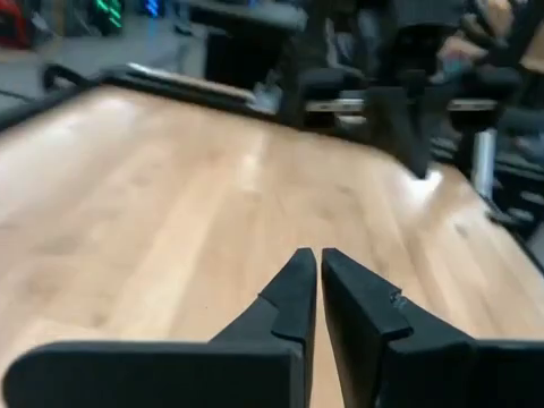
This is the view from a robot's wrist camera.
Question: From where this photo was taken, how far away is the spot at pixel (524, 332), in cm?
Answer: 35.8 cm

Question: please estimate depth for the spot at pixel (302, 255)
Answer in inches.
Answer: 4.0 in

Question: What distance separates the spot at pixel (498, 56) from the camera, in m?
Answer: 0.656 m

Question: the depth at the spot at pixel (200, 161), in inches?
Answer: 20.9 in

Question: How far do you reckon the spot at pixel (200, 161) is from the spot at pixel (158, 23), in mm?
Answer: 5244 mm

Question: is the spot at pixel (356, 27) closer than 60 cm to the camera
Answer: Yes

